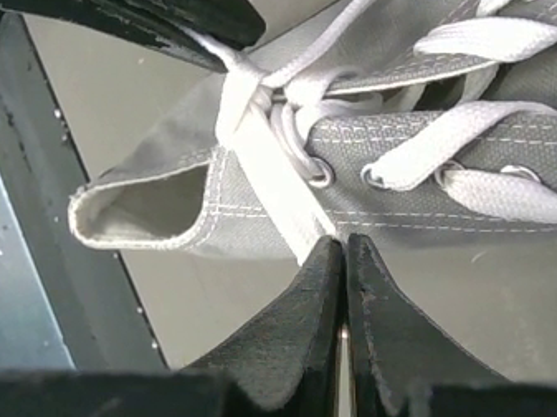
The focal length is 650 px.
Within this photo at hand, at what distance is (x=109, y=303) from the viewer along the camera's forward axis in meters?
0.413

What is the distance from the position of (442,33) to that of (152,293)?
27.4 centimetres

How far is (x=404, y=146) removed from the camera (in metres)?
0.134

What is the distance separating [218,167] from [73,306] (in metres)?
0.317

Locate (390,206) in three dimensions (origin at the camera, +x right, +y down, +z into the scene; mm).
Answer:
(25, -1, 144)

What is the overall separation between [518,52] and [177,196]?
132mm

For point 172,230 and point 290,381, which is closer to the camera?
point 290,381

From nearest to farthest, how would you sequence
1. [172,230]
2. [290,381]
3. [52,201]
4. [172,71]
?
[290,381]
[172,230]
[172,71]
[52,201]

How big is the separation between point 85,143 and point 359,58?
10.60 inches

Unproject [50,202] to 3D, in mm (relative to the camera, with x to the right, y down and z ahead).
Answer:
(-146, -5, 442)

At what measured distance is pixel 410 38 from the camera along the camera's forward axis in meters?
0.152

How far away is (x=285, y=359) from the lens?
82 mm

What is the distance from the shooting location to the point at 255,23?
0.150m

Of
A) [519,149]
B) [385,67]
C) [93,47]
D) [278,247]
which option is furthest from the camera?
[93,47]

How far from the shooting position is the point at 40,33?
0.399m

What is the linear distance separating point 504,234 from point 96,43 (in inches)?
10.80

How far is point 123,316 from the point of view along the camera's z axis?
40.5 centimetres

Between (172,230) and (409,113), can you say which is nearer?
(409,113)

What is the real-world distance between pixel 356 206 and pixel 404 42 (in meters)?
0.042

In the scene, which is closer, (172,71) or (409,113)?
(409,113)

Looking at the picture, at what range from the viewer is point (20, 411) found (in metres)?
0.036

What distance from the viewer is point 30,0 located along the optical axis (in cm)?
12.9

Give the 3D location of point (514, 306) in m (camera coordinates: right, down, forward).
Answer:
(0.072, 0.030, 0.193)
